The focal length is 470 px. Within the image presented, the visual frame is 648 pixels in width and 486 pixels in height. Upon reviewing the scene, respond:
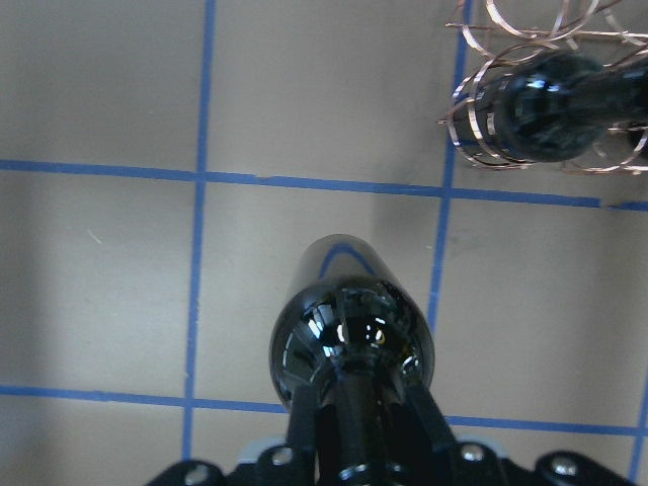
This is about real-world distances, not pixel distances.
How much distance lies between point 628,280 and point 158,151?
0.493 meters

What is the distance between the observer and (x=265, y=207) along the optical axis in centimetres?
47.0

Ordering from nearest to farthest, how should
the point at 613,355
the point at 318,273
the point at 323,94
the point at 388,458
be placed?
the point at 388,458, the point at 318,273, the point at 323,94, the point at 613,355

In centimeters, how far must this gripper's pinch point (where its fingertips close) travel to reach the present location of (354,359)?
1.9

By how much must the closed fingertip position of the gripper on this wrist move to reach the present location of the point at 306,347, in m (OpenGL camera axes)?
(-0.020, 0.016, -0.029)

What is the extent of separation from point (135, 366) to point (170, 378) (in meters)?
0.039

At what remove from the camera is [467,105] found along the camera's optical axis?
365mm

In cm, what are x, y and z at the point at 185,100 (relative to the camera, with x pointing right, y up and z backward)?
(-14.1, 13.6, -45.6)

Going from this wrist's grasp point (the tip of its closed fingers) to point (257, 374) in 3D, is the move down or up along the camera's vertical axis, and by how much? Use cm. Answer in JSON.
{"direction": "down", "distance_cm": 8.2}

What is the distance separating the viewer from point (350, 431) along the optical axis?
4.89 inches

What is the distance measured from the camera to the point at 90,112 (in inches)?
18.04

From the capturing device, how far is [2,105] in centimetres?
45.8

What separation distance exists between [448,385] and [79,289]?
0.397m

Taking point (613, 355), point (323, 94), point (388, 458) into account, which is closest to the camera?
point (388, 458)

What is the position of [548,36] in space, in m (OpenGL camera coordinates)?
(0.208, 0.194, -0.445)

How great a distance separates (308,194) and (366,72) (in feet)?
0.429

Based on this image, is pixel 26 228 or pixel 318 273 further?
pixel 26 228

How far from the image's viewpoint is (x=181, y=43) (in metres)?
0.449

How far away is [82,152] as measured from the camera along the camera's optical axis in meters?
0.463

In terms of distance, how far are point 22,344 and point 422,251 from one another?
1.409 feet

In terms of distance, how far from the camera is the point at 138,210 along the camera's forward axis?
47.1 centimetres

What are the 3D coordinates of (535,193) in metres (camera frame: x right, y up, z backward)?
(0.205, 0.046, -0.467)

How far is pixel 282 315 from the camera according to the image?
207 mm

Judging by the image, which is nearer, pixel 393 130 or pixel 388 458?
pixel 388 458

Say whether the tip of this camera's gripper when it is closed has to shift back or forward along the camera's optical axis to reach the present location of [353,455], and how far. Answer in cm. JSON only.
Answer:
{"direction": "back", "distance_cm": 4.5}

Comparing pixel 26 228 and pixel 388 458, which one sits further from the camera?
pixel 26 228

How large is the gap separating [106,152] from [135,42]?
110 millimetres
